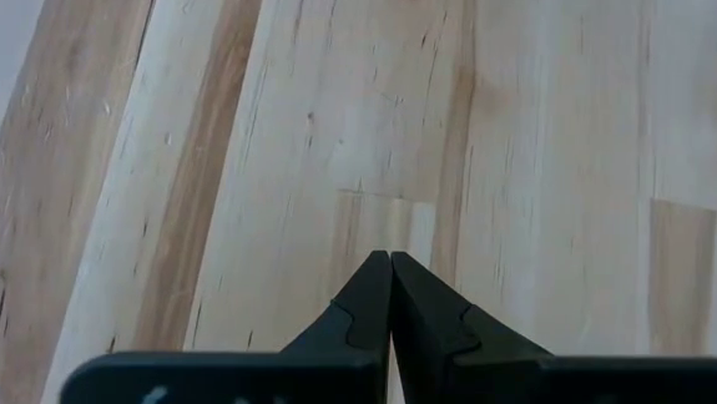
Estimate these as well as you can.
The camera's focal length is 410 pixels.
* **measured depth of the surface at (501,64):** 18 cm
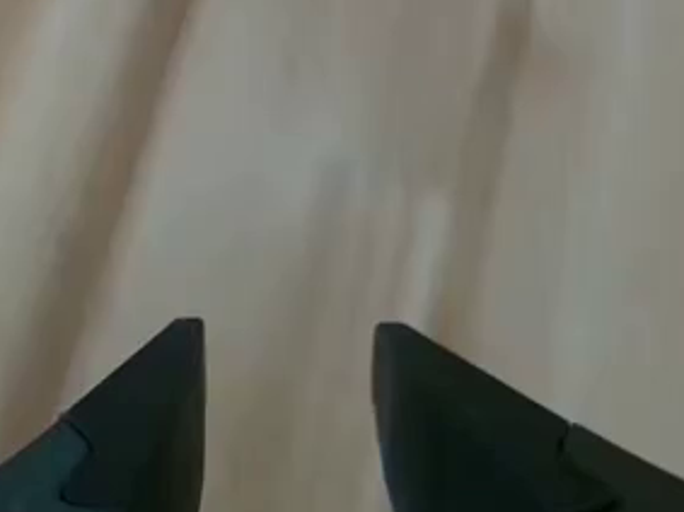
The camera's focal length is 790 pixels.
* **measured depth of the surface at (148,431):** 7 cm
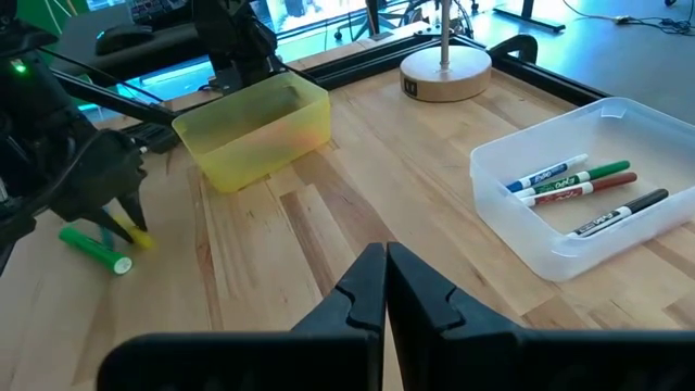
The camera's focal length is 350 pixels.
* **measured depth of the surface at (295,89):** 53 cm
